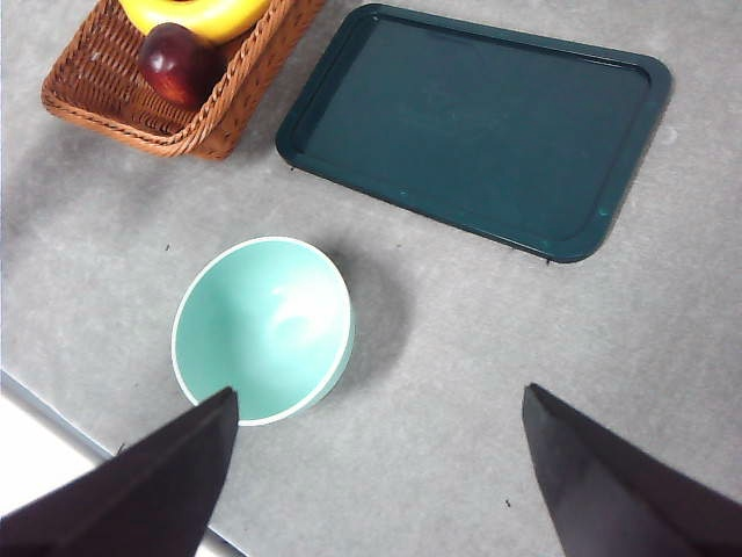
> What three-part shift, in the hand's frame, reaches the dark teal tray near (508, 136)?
Right 92 mm, up 30 mm, forward 285 mm.
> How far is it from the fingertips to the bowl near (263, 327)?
~272 mm.
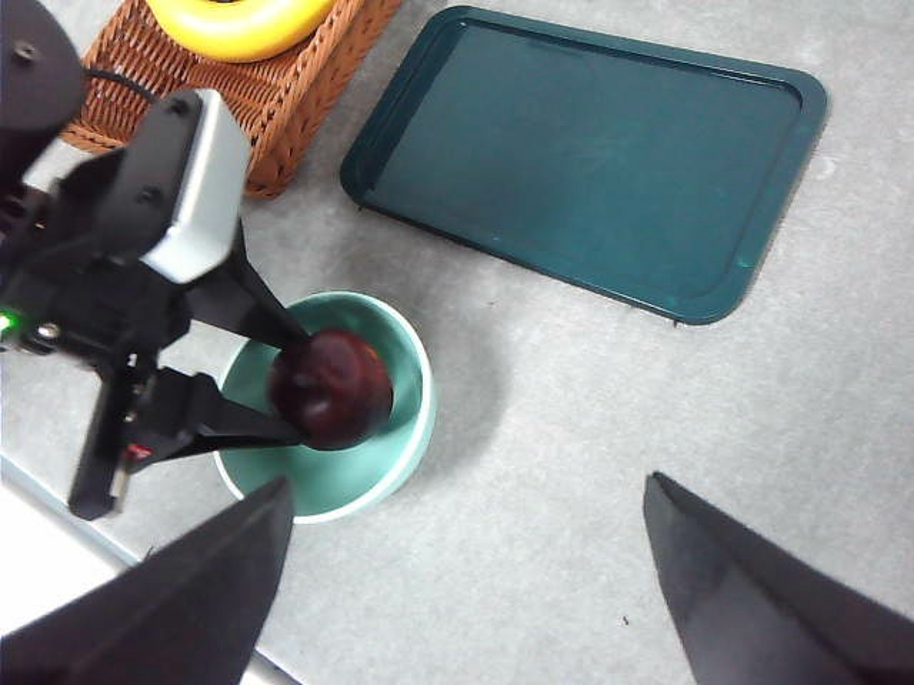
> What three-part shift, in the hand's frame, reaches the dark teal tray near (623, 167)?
Right 91 mm, up 30 mm, forward 285 mm.
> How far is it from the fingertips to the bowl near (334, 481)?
~241 mm.
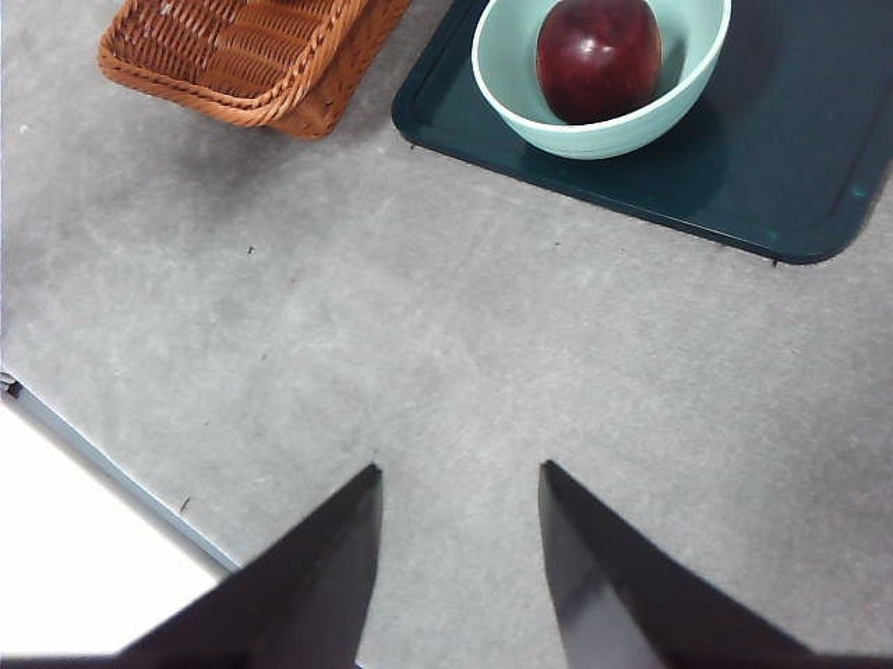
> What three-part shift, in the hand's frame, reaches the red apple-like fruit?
Right 63 mm, up 90 mm, forward 213 mm.
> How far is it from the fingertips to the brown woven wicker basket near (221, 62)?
~444 mm.
